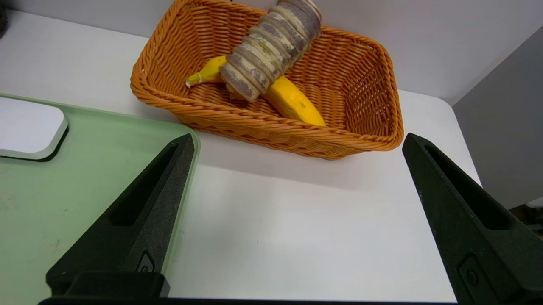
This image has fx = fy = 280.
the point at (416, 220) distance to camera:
35cm
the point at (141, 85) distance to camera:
27cm
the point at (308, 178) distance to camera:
35cm
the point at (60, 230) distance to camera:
26cm
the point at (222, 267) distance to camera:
27cm
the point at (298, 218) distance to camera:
32cm
